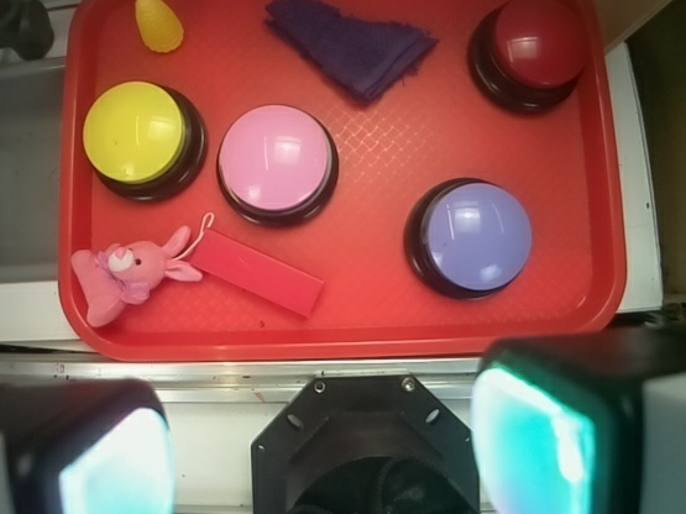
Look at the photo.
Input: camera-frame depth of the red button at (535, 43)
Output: Approximately 30.2 cm
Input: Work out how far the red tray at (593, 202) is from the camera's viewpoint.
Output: Approximately 32.6 cm
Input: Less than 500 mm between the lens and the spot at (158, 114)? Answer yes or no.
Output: Yes
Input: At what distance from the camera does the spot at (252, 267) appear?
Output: Approximately 30.4 cm
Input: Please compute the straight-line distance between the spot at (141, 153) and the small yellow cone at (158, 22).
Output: Approximately 11.0 cm
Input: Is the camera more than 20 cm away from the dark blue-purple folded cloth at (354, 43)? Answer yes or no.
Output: Yes
